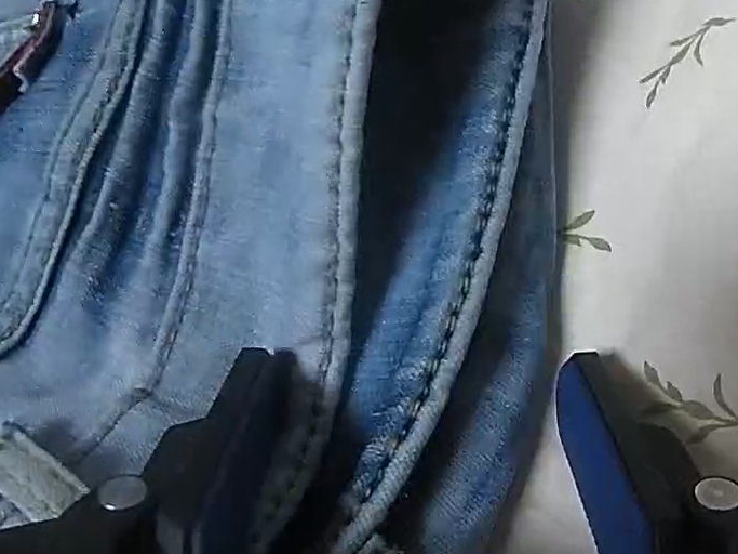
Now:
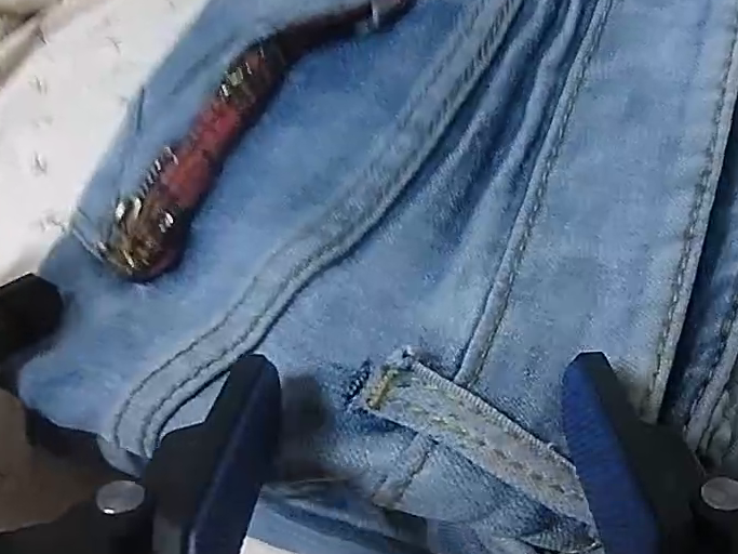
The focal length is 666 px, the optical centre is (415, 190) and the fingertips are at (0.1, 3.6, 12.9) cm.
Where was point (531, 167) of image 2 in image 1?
[179, 237]
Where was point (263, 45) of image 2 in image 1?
out of view
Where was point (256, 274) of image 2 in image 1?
out of view
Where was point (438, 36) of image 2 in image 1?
[75, 76]
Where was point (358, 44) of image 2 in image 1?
[19, 99]
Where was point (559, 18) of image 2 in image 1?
[185, 25]
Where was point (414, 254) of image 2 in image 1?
[70, 343]
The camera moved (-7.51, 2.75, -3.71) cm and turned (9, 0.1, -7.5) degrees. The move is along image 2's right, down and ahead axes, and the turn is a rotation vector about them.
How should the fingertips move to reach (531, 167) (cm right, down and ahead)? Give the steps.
Same point in image 1: (179, 237)
Lens distortion: small
Corrected for the turn = (179, 237) rotated by (-9, -0.1, 7.5) degrees = (162, 312)
Shift in x = 162 - 531 = -369 px
Pixels from centre = 162 - 415 = -253 px
Depth = (focal length * move right - pixels from centre * move ahead) / shift = (666 * (-7.51) - (-253) * (-3.71)) / (-369) = (-5001.66 - 938.63) / (-369) = -5940.29 / (-369) = 16.1 cm
Right of the camera = (x - centre x) * depth / focal length = (531 - 415) * 16.1 / 666 = 2.8 cm
Down from the camera = (y - centre y) * depth / focal length = (167 - 190) * 16.1 / 666 = -0.6 cm
Offset = (right, down, depth) - fingertips = (2.8, -0.6, 16.1) - (0.1, 3.6, 12.9) = (2.7, -4.2, 3.2) cm
Would closing now pinch that exact spot? no
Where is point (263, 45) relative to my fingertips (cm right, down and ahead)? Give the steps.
Same point in image 1: out of view, so can't triangulate
Depth by eye: about 17.8 cm
Right of the camera: about -4.2 cm
Down from the camera: about -4.0 cm
Offset = (right, down, depth) - fingertips = (-4.2, -4.0, 17.8) - (0.1, 3.6, 12.9) = (-4.3, -7.6, 4.9) cm
Would closing now pinch that exact spot? no
